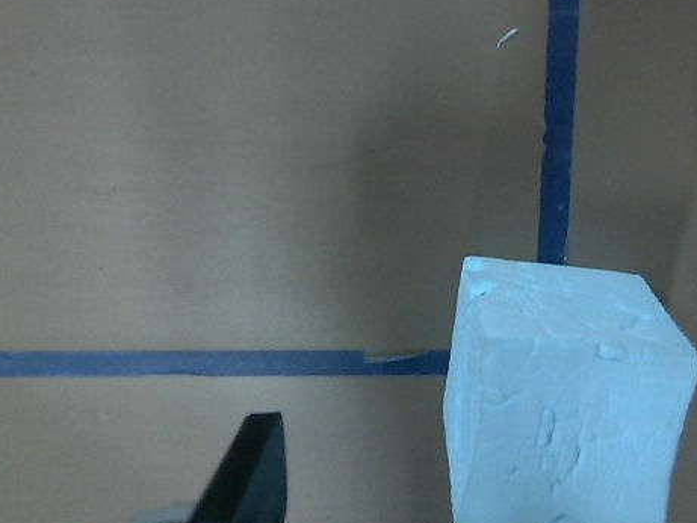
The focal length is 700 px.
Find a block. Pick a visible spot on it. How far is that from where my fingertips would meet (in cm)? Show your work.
Where the fingertips would meet: at (493, 424), depth ≈ 16.0 cm
Block: at (572, 381), depth ≈ 17.7 cm
Forward = object depth - fingertip depth = 17.7 - 16.0 = 1.7 cm
Right of the fingertips ≈ 2.1 cm
Down from the fingertips ≈ -0.5 cm
Total distance = sqrt(forward^2 + right^2 + down^2) = sqrt(1.7^2 + 2.1^2 + (-0.5)^2) = 2.7 cm
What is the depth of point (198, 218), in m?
0.229
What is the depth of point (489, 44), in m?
0.216
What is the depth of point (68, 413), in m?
0.245
